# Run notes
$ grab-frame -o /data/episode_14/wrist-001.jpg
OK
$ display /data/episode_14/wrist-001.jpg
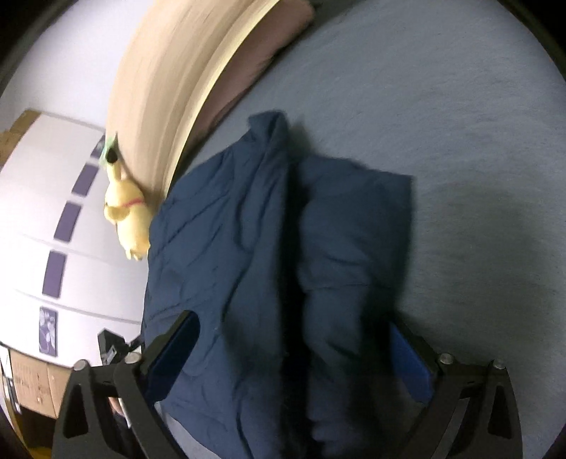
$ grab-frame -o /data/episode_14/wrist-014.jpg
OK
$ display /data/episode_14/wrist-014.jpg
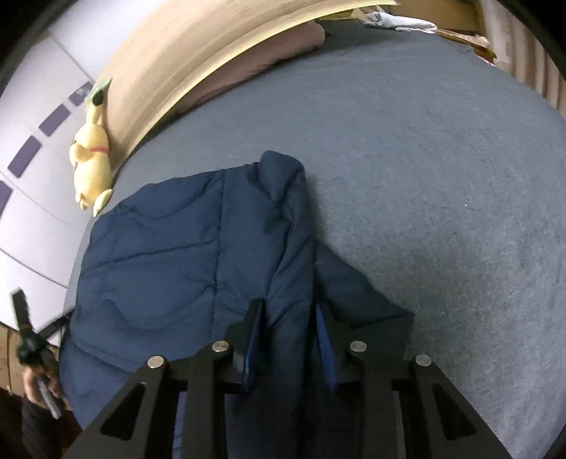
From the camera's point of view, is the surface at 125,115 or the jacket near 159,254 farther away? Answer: the surface at 125,115
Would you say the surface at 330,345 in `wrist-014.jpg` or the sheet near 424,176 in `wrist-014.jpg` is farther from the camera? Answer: the sheet near 424,176 in `wrist-014.jpg`
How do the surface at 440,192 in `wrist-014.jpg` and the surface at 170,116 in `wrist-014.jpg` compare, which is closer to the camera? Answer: the surface at 440,192 in `wrist-014.jpg`
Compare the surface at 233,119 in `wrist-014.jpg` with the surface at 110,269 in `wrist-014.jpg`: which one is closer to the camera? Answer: the surface at 110,269 in `wrist-014.jpg`
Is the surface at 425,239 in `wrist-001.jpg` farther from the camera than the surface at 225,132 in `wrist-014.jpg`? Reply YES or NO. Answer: NO
